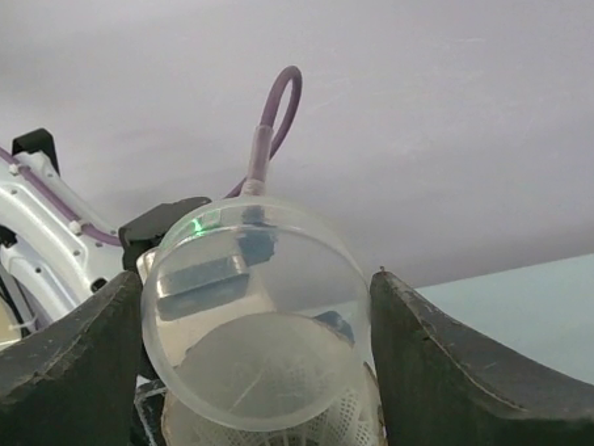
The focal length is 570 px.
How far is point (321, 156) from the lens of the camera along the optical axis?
77.9 cm

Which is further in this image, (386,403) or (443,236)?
(443,236)

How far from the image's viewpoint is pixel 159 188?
2.550 ft

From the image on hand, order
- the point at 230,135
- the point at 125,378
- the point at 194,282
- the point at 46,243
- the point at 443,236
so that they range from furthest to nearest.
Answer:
1. the point at 443,236
2. the point at 230,135
3. the point at 46,243
4. the point at 194,282
5. the point at 125,378

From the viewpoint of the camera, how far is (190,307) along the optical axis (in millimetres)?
143

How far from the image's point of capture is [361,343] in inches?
6.11

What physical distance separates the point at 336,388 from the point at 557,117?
0.738 m

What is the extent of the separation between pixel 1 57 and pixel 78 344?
704 millimetres

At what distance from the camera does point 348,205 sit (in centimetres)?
81.8

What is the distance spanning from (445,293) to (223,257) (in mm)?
721

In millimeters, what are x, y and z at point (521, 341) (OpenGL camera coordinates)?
(275, -146, -716)

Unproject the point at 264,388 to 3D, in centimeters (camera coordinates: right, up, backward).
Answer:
(-1.0, -4.7, -16.1)

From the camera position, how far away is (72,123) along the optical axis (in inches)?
28.39

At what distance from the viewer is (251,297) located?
0.144 meters

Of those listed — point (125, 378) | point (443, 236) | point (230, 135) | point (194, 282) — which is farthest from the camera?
point (443, 236)

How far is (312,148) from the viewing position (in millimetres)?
773

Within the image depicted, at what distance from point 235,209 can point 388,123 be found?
0.655 metres

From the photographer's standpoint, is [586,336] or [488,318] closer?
[586,336]

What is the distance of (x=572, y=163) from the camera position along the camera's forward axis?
0.822 metres

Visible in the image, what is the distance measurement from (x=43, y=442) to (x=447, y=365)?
5.8cm

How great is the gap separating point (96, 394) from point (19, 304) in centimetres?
78.9

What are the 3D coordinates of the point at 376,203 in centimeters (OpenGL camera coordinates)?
(11.3, 2.8, -82.3)

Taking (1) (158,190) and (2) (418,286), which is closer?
(1) (158,190)
